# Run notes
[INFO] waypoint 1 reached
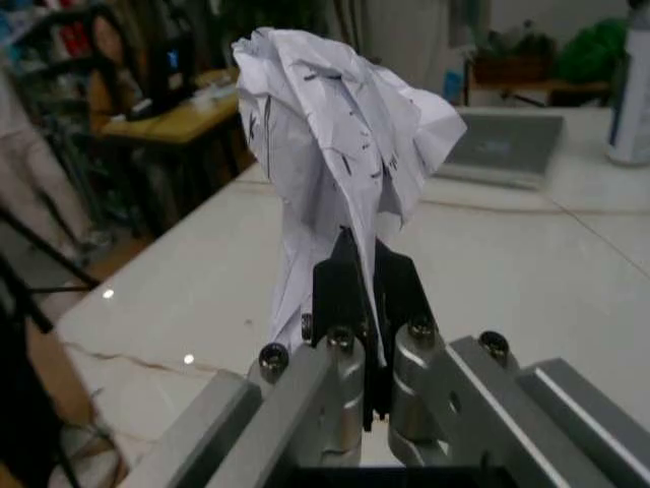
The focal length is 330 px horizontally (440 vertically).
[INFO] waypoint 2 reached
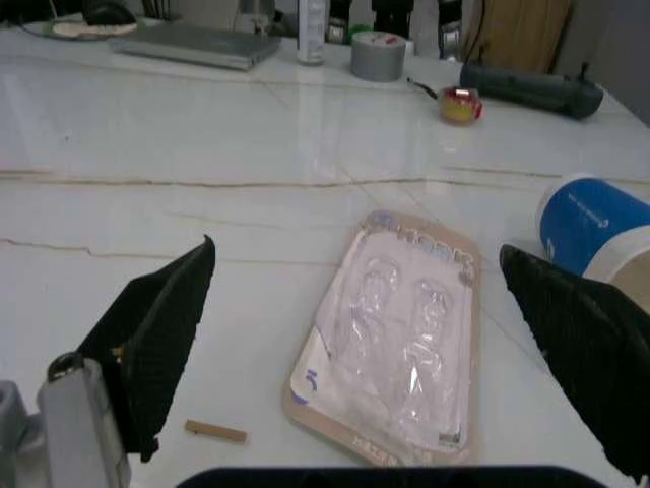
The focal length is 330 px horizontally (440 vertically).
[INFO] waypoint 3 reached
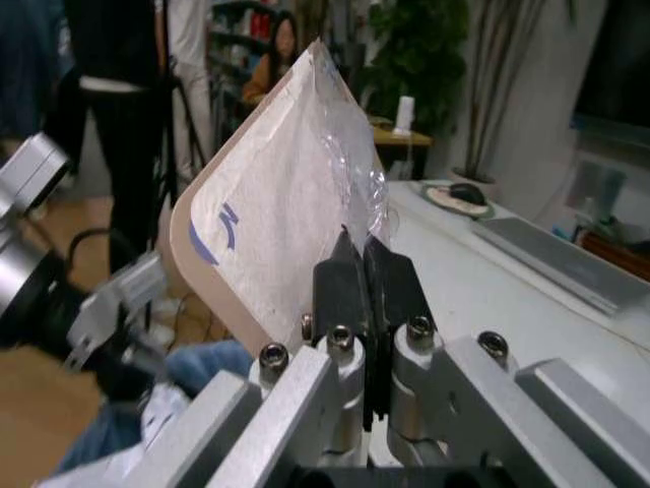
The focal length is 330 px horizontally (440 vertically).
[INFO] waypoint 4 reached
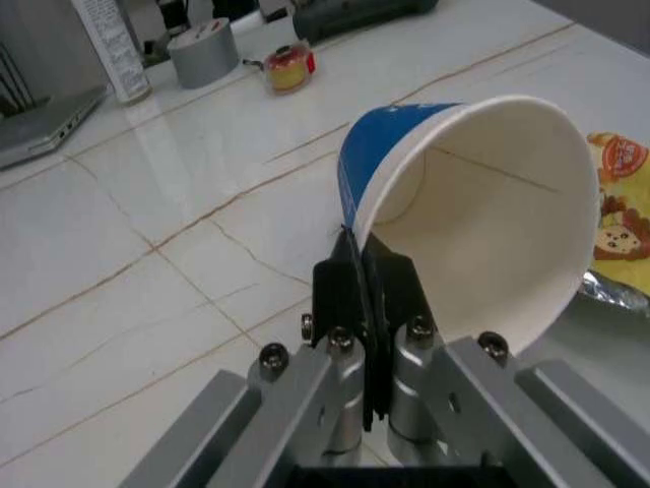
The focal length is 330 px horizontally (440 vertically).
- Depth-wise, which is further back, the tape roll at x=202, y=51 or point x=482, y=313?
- The tape roll at x=202, y=51.
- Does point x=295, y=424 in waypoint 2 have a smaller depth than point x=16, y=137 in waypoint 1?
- Yes.
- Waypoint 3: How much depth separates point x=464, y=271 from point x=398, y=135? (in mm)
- Approximately 1254 mm.
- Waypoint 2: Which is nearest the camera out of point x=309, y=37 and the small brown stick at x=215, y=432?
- The small brown stick at x=215, y=432.
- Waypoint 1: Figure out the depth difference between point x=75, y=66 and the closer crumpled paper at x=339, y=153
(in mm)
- Approximately 2409 mm.
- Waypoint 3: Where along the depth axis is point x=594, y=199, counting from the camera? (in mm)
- Approximately 1667 mm.
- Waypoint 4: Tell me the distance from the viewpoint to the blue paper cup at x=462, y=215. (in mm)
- Approximately 178 mm.
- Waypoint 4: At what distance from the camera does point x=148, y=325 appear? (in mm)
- Approximately 227 mm.
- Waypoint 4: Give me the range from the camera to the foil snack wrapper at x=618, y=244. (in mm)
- Approximately 146 mm.
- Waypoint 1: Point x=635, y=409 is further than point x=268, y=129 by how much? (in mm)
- Approximately 121 mm.
